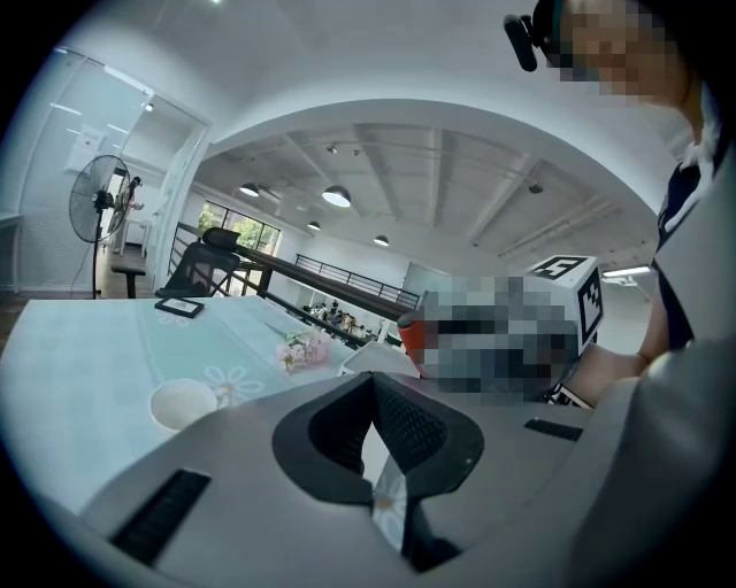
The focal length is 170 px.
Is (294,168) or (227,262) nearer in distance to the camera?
(227,262)

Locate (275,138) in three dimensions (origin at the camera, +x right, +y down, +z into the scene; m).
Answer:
(-2.111, -3.454, 2.906)

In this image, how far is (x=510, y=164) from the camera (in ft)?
6.822

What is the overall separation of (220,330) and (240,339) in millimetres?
83

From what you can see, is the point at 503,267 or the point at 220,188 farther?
the point at 503,267

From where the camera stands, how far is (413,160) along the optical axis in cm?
312.1

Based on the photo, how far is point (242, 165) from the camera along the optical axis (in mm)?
3788

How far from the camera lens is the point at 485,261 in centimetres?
522.4

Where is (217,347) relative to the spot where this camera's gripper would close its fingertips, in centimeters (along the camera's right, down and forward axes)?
(-43.2, 11.1, 27.5)

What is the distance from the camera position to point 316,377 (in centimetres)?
45.8

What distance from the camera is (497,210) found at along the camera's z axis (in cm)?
329.3

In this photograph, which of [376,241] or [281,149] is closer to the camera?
[281,149]

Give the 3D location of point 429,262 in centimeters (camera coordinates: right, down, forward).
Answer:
(212.8, -94.5, 578.7)

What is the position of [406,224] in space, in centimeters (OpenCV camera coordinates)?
(135.7, -231.2, 585.0)

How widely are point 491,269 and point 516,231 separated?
180.2 cm

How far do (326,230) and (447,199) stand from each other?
4.660m

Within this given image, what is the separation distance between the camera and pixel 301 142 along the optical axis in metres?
3.071

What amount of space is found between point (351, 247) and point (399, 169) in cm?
357.2

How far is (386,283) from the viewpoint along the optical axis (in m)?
6.433

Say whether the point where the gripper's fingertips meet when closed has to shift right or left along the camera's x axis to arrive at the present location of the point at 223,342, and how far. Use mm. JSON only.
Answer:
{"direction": "left", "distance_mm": 439}

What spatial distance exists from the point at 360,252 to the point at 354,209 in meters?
1.591

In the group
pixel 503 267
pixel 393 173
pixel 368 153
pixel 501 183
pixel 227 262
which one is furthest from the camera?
pixel 503 267

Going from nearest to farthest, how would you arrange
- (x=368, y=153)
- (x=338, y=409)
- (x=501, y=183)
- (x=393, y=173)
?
(x=338, y=409)
(x=501, y=183)
(x=368, y=153)
(x=393, y=173)

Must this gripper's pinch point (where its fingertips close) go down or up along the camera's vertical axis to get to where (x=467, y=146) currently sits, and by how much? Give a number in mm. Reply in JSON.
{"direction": "up", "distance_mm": 2520}

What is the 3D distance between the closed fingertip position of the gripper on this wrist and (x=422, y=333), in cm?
4.1

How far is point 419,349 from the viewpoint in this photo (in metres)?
0.124

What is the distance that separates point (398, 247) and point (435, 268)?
148.8 cm
